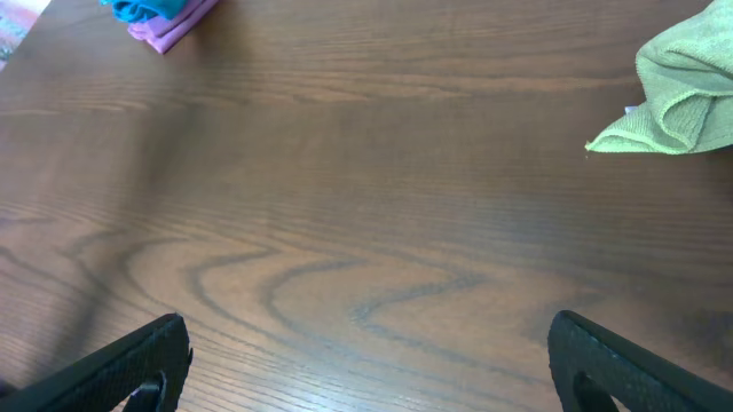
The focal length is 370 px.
Is the cloth at pixel (680, 121) located on the left relative to the gripper in this image?
Answer: no
